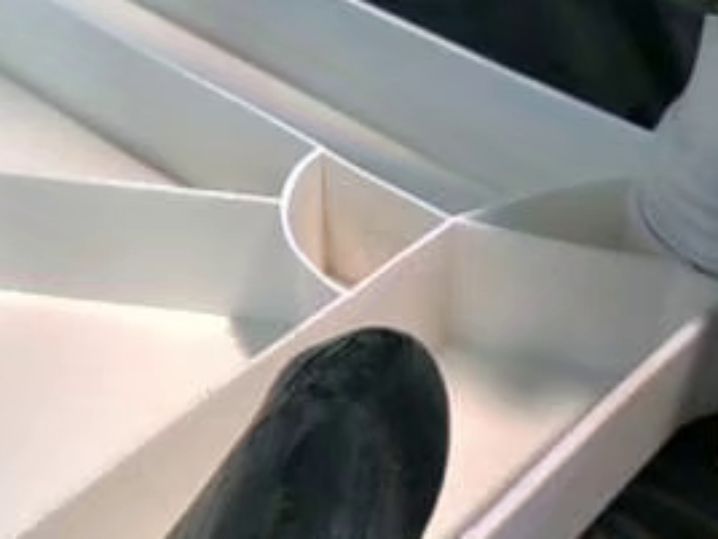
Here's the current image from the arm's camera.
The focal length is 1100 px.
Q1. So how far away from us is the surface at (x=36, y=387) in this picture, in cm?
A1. 20.7

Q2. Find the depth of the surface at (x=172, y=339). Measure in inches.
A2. 8.7

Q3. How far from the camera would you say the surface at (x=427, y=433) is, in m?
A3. 0.093

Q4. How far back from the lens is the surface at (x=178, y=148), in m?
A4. 0.250

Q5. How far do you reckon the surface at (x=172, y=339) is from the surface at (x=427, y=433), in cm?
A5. 13.5

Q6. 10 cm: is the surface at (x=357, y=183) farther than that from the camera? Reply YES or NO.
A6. YES

